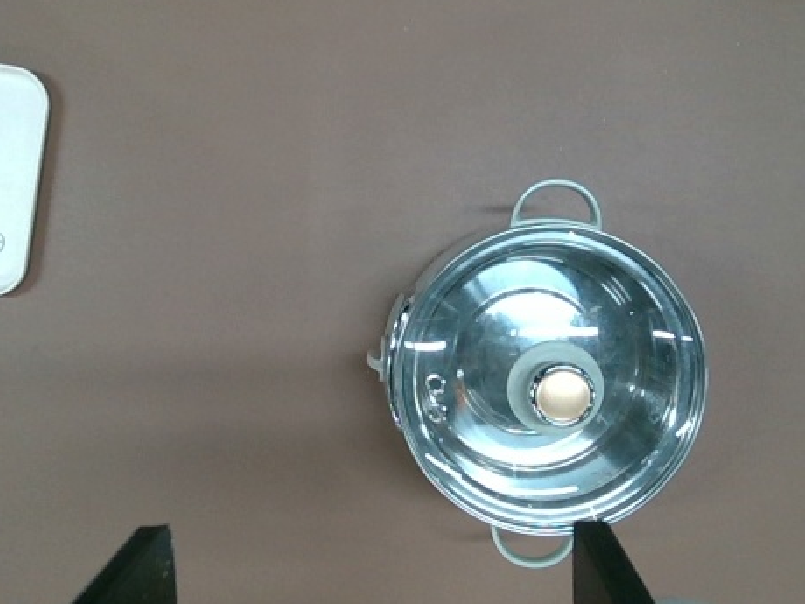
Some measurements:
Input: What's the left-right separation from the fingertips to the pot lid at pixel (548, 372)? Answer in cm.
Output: Right: 10.3 centimetres
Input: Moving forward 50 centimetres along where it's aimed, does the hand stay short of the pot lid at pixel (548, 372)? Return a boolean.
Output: False
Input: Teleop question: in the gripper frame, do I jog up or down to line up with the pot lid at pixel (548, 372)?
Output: Down
